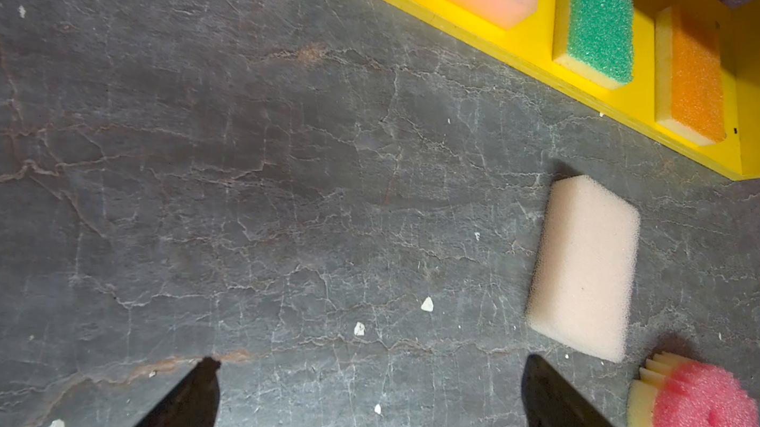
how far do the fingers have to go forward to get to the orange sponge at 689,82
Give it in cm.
27.7 cm
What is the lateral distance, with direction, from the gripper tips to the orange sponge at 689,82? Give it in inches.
right 12.1 in
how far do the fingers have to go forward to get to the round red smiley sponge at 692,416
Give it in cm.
9.4 cm
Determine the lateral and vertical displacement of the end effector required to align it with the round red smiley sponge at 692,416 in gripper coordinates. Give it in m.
right 0.234 m and down 0.176 m
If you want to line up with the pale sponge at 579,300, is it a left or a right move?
right
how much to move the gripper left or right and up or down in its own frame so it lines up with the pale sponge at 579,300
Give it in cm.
right 14.7 cm and down 9.8 cm
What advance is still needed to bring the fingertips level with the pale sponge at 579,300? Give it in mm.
123 mm
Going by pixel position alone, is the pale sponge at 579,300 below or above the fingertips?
above
